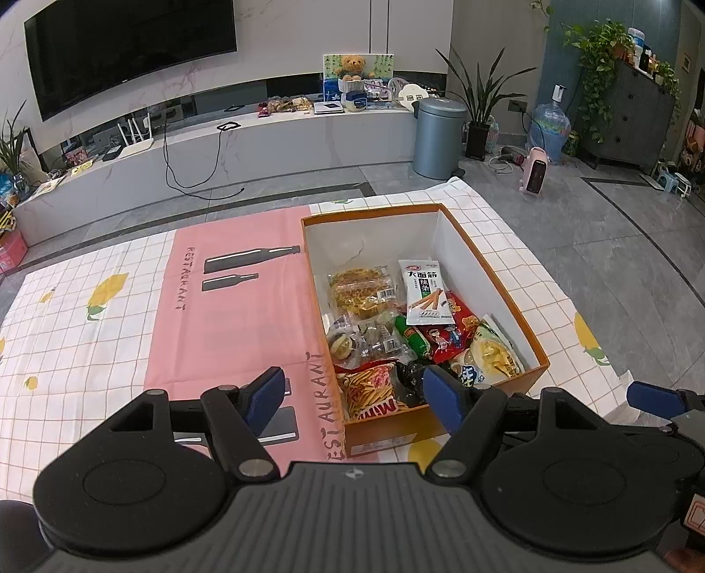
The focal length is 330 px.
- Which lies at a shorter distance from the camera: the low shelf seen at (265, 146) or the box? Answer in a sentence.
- The box is nearer.
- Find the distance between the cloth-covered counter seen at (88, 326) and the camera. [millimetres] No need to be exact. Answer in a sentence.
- The camera is 430mm from the cloth-covered counter.
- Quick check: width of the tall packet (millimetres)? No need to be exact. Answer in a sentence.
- I'd put it at 57mm.
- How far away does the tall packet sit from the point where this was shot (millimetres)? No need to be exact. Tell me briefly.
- Estimated at 439mm.
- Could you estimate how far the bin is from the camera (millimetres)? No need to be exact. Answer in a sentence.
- I'd say 1393mm.
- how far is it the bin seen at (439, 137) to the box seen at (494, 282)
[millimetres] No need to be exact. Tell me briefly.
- Just about 1287mm.
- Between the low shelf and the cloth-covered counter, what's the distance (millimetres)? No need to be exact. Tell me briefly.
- Somewhere around 1261mm.
